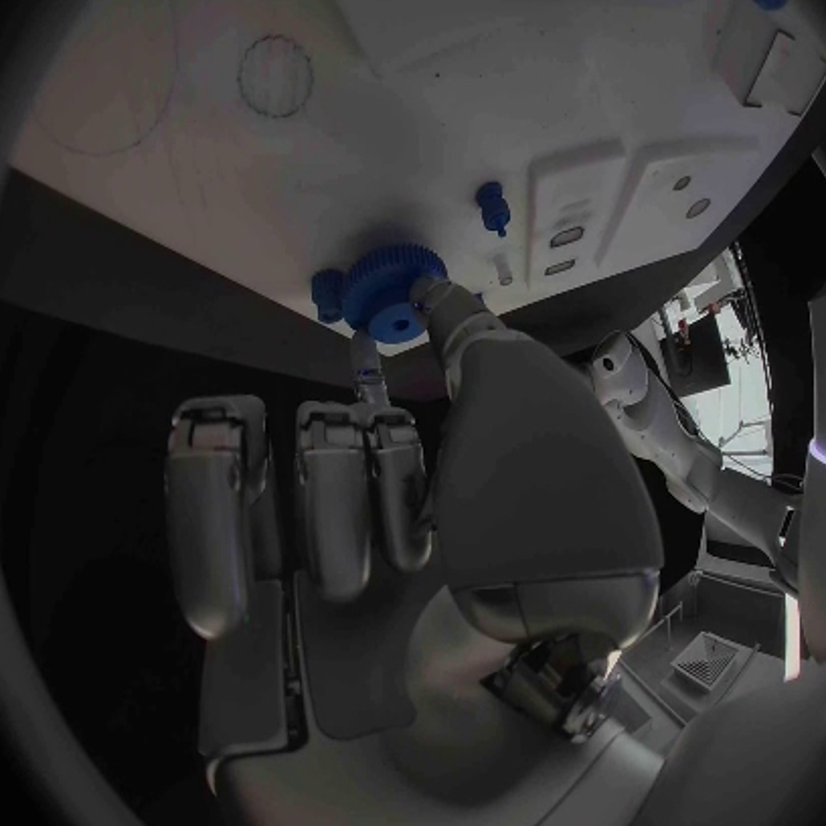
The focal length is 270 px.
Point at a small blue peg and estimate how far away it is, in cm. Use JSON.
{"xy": [492, 203], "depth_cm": 11.8}
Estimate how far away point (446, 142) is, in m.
0.094
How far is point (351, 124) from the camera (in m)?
0.077
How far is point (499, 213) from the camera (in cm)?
11.8
